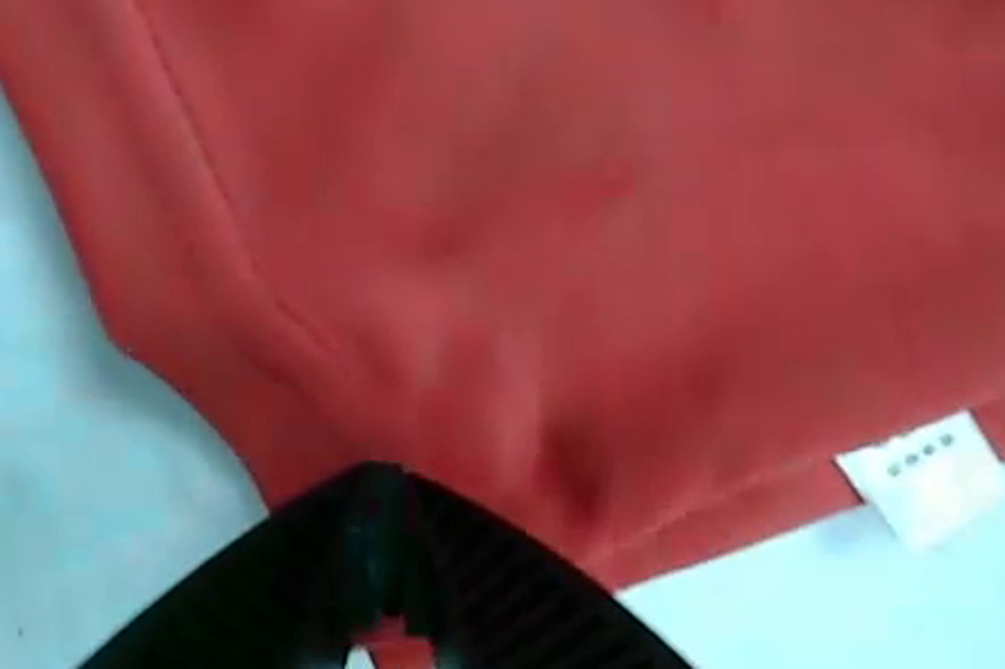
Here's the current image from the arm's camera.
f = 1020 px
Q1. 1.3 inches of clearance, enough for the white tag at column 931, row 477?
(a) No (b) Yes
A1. (b) Yes

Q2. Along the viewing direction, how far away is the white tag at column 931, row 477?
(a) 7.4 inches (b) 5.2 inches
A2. (b) 5.2 inches

